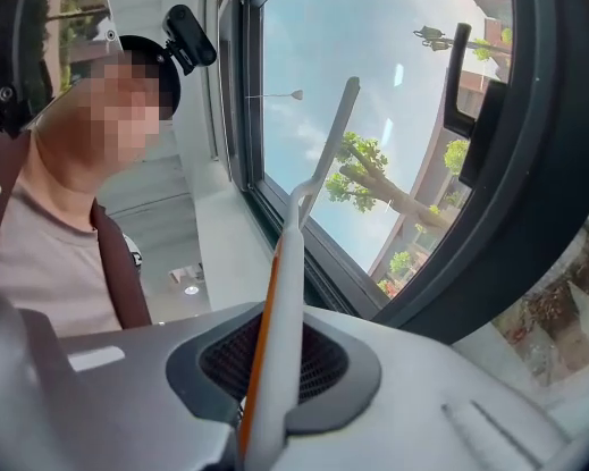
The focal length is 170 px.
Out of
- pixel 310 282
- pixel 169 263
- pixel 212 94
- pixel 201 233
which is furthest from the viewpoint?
pixel 169 263

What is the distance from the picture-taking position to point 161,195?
1433mm

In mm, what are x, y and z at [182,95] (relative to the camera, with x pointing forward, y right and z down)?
(877, -836, -1036)

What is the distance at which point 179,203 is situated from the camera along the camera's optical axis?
1.591 metres

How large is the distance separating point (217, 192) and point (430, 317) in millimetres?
945

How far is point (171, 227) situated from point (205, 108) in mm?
1371

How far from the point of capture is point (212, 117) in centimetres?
101.2

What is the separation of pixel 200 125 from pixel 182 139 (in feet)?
0.708

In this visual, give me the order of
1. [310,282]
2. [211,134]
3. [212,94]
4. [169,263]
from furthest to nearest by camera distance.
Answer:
1. [169,263]
2. [211,134]
3. [212,94]
4. [310,282]

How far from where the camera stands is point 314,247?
1.669ft

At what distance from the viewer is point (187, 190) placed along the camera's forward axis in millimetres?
1550

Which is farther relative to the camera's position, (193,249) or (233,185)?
(193,249)

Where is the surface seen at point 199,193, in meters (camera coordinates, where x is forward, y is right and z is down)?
(0.826, -0.516, -0.222)

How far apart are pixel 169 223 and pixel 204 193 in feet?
4.092

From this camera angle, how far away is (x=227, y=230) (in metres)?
0.641

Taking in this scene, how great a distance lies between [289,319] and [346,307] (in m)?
0.350

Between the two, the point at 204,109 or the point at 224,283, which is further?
the point at 204,109

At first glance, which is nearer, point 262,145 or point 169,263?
point 262,145

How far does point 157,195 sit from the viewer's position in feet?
4.601

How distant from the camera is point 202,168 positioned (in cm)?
107.8

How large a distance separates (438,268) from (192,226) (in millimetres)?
2174

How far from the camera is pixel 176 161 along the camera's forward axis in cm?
131.9

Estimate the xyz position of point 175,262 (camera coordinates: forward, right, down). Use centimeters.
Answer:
(200.2, -159.1, 39.8)
